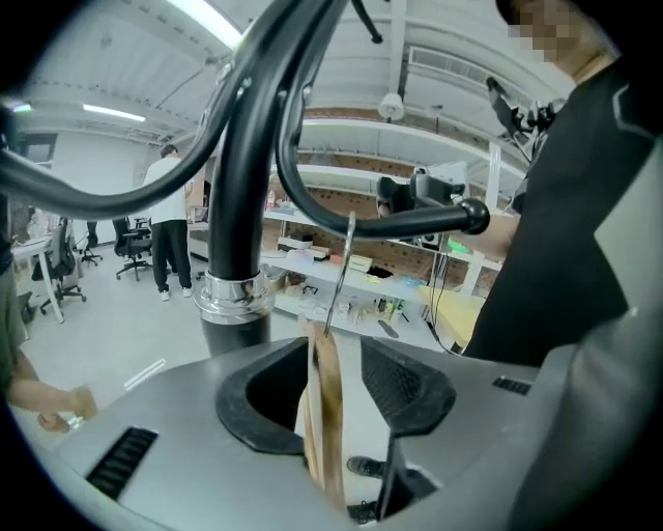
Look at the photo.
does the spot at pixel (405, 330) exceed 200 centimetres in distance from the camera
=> No.
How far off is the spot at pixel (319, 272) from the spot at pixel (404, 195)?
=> Approx. 120 centimetres.
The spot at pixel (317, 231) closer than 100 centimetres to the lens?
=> No.
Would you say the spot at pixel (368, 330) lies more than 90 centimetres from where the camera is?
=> Yes.
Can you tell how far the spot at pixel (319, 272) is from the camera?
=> Approx. 137 centimetres.
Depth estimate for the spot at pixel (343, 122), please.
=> Approx. 101 centimetres.
